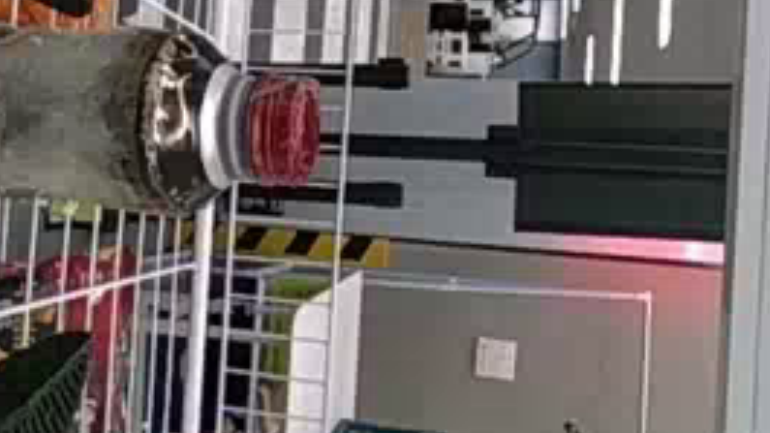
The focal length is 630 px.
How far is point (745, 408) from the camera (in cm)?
36.9
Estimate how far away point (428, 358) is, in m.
2.050
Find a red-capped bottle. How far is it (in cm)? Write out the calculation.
Position in the image: (77, 117)
Edge pixels: (112, 209), (134, 27)
Size in pixels = √((134 - 112)² + (209 - 27)²) = 183 px
Physical size ≈ 6.2 cm
Depth = focal length · physical size / size in pixels = 630 · 6.2 / 183 = 21.3 cm
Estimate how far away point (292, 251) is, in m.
2.179
